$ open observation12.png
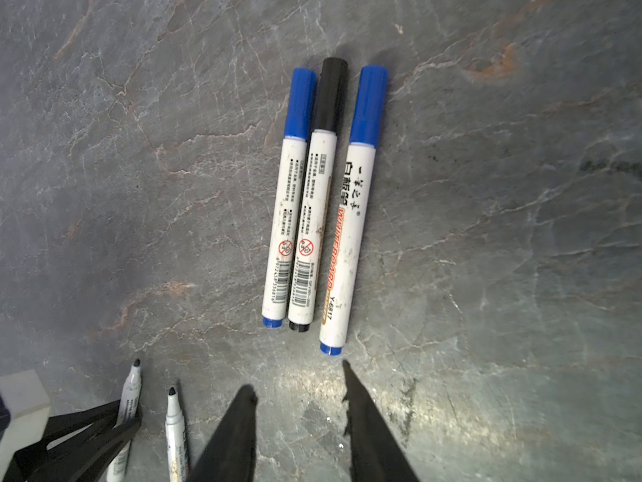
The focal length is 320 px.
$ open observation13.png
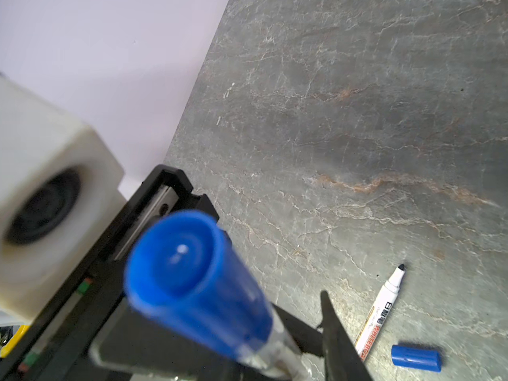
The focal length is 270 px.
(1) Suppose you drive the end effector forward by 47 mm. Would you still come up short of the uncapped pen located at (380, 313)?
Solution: Yep
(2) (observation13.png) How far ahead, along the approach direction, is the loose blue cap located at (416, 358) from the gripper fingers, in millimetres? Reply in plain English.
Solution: Estimated 62 mm.
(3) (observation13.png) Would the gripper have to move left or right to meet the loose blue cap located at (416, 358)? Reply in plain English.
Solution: Right, as far as I can tell.
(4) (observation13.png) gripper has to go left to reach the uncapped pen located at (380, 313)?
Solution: Nope
